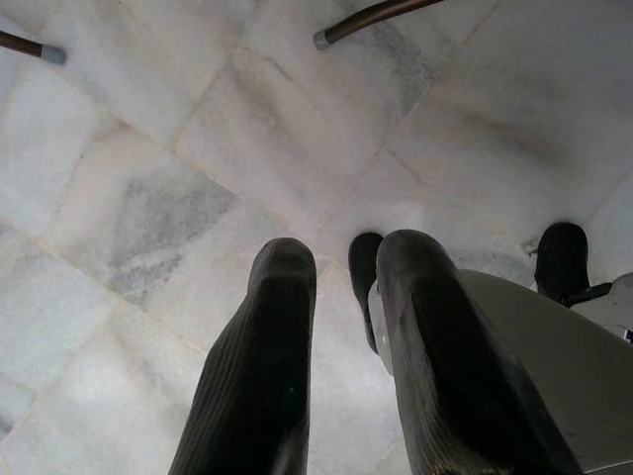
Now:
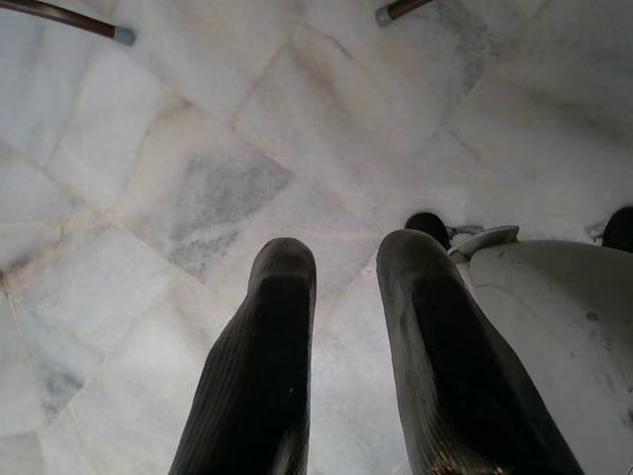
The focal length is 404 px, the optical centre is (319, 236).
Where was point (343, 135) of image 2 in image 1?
[286, 156]
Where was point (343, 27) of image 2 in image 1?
[283, 49]
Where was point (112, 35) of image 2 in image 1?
[39, 53]
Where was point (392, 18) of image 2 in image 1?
[329, 42]
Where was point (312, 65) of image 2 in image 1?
[252, 87]
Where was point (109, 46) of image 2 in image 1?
[37, 64]
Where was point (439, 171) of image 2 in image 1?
[382, 191]
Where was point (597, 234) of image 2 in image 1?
[532, 249]
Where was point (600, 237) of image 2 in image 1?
[535, 252]
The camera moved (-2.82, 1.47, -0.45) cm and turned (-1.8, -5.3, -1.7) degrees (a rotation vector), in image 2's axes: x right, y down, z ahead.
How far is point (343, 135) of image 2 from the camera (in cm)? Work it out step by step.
Match in image 1: (286, 156)
Lens distortion: small
With the camera's turn undone = (286, 156) rotated by (1.8, 5.3, 1.7) degrees = (326, 143)
Shift in x = 326 - 343 = -17 px
Pixels from centre = 326 - 319 = 7 px
Depth = (focal length * move right - pixels from centre * move ahead) / shift = (404 * (-2.82) - 7 * (-0.45)) / (-17) = (-1139.28 - (-3.15)) / (-17) = -1136.13 / (-17) = 66.8 cm
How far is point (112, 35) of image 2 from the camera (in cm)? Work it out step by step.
Match in image 1: (39, 53)
Lens distortion: small
With the camera's turn undone = (39, 53) rotated by (1.8, 5.3, 1.7) degrees = (93, 41)
Shift in x = 93 - 112 = -19 px
Pixels from centre = 93 - 319 = -226 px
Depth = (focal length * move right - pixels from centre * move ahead) / shift = (404 * (-2.82) - (-226) * (-0.45)) / (-19) = (-1139.28 - 101.7) / (-19) = -1240.98 / (-19) = 65.3 cm
